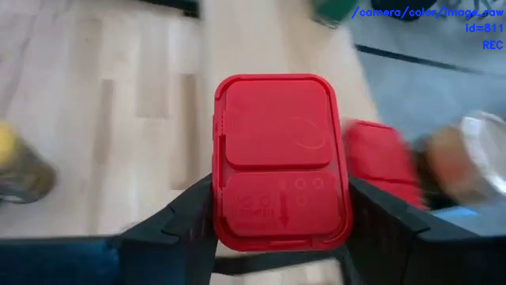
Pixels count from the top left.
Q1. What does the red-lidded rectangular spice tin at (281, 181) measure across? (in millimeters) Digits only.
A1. 46

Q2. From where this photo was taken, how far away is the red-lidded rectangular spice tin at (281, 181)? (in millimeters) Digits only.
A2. 85

